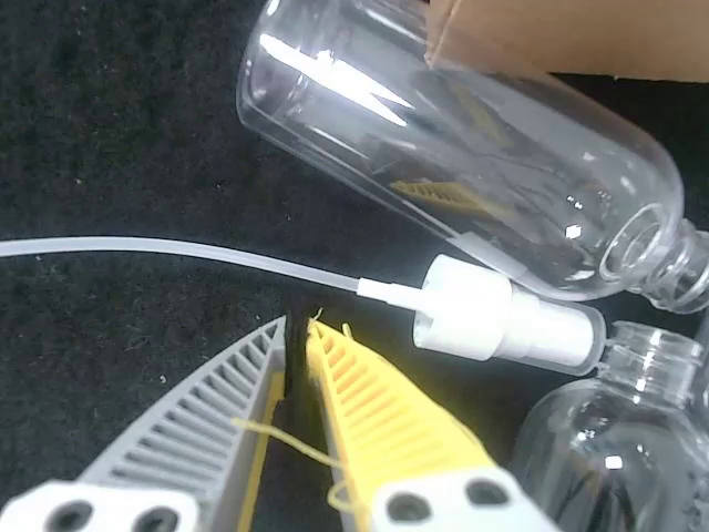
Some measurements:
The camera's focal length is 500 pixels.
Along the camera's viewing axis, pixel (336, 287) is 5.3 inches out.
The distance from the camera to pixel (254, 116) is 5.3 inches.
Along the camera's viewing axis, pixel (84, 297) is 5.3 inches out.
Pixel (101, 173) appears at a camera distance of 5.4 inches.
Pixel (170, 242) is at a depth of 5.4 inches.
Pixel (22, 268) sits 5.3 inches from the camera.
